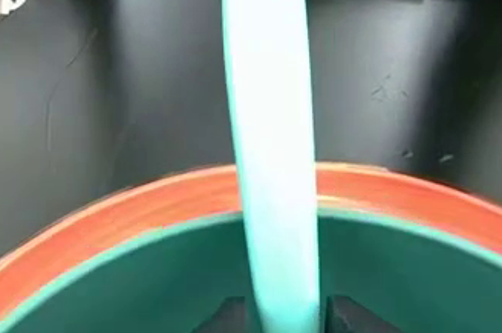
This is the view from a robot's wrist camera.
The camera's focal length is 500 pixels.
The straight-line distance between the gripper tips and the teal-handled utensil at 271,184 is 3 centimeters.
